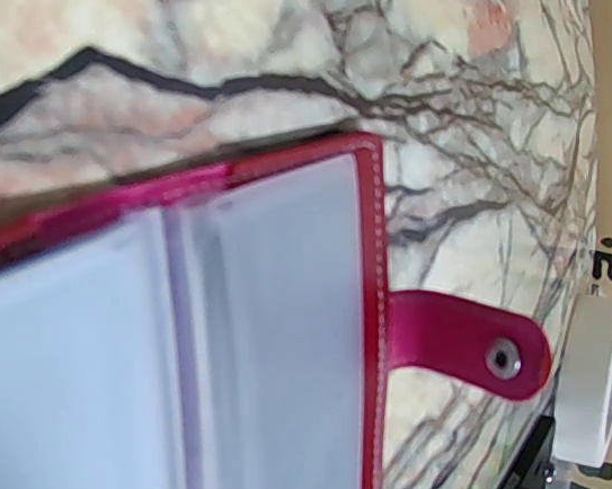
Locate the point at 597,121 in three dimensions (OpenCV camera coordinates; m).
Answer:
(0.246, -0.104, 0.573)

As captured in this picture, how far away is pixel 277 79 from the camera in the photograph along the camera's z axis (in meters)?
0.142

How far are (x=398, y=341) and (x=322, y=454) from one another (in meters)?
0.045

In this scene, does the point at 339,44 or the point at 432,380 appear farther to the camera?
the point at 432,380

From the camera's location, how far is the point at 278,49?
0.463ft

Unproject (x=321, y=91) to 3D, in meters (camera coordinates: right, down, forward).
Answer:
(0.004, -0.032, 0.156)

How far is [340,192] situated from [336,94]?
2.4cm

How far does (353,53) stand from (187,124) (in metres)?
0.063

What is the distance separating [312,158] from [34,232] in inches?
2.66

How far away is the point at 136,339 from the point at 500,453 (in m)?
0.292

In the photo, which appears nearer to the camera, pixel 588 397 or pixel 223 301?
pixel 223 301

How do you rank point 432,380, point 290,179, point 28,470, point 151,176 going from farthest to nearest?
point 432,380 → point 290,179 → point 151,176 → point 28,470

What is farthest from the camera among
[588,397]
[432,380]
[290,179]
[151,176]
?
[588,397]

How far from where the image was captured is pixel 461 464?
0.286 m

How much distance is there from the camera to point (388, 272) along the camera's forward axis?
194mm

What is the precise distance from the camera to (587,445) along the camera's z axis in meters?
0.468

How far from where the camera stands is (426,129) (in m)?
0.210

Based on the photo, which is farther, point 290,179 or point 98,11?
point 290,179

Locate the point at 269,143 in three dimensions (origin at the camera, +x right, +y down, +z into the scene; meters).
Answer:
(-0.006, -0.019, 0.140)

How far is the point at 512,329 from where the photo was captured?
171 millimetres

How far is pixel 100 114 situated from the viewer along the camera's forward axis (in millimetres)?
102

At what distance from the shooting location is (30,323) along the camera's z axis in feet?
0.272

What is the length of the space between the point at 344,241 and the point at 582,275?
1.337 ft
